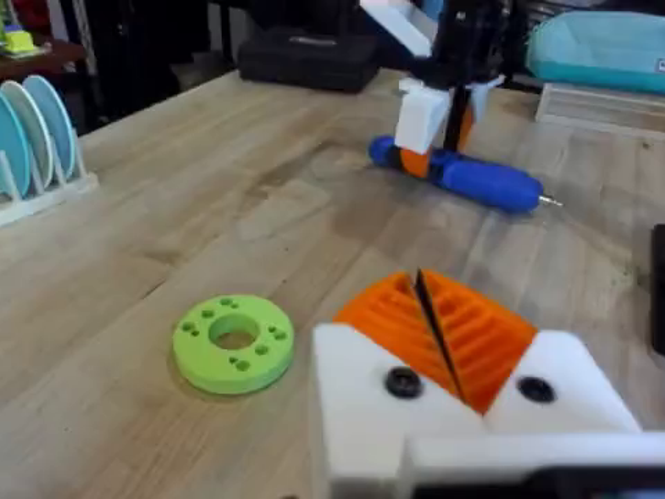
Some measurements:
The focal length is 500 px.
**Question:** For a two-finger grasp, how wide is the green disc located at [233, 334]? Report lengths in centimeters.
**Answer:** Around 8.6 cm, I'd say.

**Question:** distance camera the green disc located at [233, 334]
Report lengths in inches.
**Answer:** Its depth is about 15.4 in.

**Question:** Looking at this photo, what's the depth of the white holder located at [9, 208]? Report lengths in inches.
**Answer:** About 20.4 in from the camera.

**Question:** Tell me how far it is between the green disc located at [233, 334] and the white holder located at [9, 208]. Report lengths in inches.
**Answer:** roughly 11.7 in

